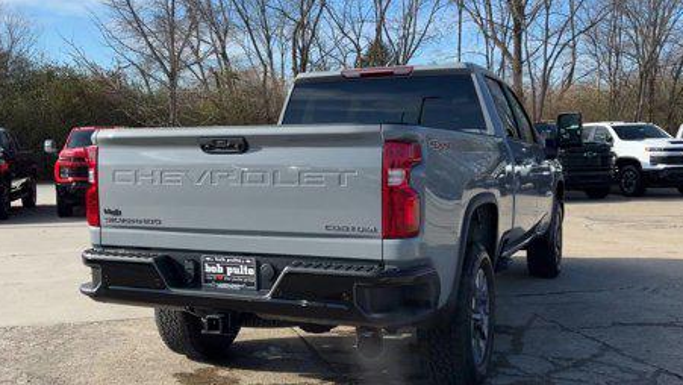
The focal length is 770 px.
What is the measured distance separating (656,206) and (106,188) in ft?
49.2

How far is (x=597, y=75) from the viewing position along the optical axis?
3283cm

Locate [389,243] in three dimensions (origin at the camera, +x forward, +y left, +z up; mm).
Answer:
(3808, -237, -249)

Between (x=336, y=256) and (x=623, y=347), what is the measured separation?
9.53 ft

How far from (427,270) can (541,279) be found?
16.0 feet

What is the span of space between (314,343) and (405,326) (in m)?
2.18

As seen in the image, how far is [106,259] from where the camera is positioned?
4388 mm

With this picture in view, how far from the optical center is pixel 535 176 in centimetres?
702

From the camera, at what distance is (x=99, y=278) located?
14.7 ft

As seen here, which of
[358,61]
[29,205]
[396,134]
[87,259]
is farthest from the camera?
[358,61]

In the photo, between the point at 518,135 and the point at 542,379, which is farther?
the point at 518,135

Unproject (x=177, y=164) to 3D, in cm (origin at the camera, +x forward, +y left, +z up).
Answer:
(429, 92, 16)

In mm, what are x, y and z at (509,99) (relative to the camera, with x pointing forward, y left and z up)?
(7013, -1514, 842)

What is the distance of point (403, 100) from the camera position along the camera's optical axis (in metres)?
6.07

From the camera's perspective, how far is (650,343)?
589 centimetres

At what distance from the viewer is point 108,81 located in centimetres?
2718

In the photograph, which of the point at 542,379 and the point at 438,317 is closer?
the point at 438,317

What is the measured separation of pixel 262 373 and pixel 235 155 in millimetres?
1757

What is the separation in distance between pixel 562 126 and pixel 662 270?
2392 mm

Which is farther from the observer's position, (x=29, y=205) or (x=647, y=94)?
(x=647, y=94)

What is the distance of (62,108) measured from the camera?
1137 inches

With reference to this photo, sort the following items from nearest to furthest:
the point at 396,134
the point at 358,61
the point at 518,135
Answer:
the point at 396,134
the point at 518,135
the point at 358,61

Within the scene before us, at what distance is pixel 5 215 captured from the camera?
1471 cm
